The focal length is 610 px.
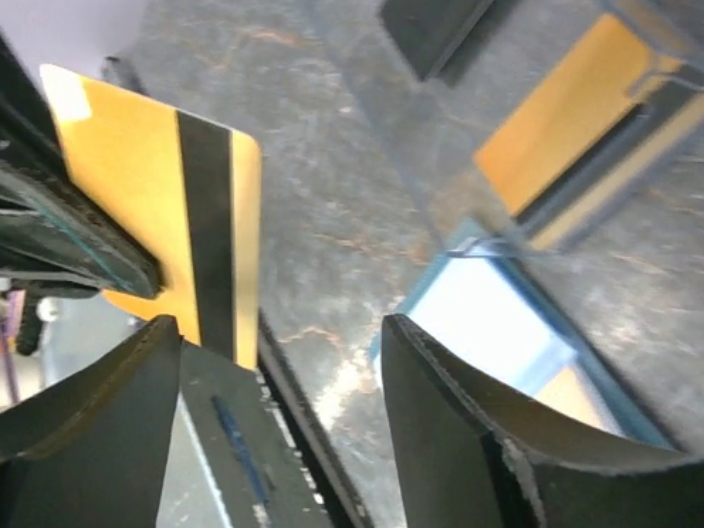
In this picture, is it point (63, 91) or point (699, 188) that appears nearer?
point (63, 91)

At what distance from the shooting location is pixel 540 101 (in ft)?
0.901

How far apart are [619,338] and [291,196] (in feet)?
0.781

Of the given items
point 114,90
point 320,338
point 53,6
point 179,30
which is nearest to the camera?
point 114,90

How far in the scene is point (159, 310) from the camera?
6.90 inches

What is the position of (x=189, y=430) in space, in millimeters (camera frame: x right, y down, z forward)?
(-146, 149, 536)

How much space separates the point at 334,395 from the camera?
385 millimetres

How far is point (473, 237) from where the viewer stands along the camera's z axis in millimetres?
303

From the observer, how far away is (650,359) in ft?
0.789

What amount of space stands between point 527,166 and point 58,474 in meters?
0.248

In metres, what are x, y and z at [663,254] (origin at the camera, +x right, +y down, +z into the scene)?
(0.113, -0.004, 0.237)

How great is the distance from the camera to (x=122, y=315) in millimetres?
674

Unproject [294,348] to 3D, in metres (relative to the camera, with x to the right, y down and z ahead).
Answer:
(-0.040, 0.057, 0.418)

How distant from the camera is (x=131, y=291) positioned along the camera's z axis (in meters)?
0.162

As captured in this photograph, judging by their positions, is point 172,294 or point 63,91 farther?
point 172,294

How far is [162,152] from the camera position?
12.9cm

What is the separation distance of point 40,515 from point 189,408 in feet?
1.626

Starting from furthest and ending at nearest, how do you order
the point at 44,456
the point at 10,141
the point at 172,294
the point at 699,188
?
the point at 699,188, the point at 172,294, the point at 10,141, the point at 44,456

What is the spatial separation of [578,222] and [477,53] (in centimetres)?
9.9

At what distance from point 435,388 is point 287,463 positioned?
1.142 ft

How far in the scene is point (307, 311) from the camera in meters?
0.406

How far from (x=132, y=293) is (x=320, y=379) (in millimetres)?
244

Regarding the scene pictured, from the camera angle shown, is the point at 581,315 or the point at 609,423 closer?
the point at 609,423
